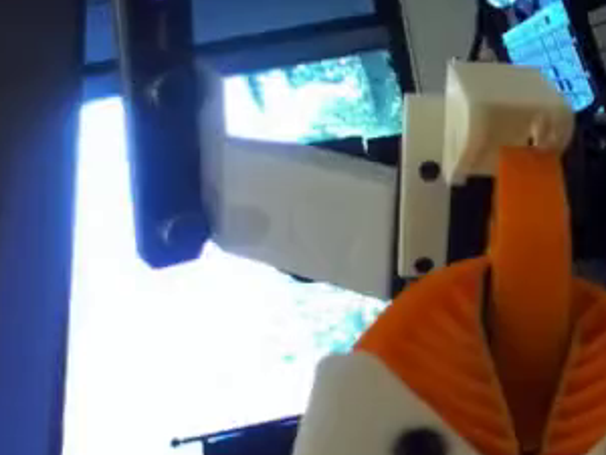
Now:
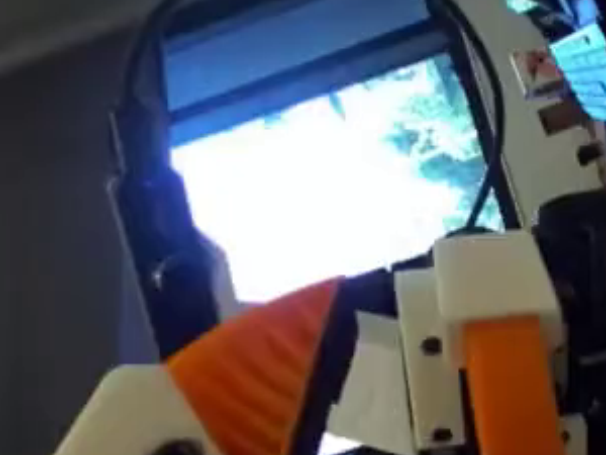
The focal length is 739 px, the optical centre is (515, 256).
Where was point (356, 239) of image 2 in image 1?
hidden
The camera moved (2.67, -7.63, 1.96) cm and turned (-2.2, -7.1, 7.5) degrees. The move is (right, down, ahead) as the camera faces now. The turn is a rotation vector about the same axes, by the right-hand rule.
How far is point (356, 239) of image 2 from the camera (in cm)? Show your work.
In image 1: hidden, so can't triangulate
Estimated depth ≈ 296.8 cm
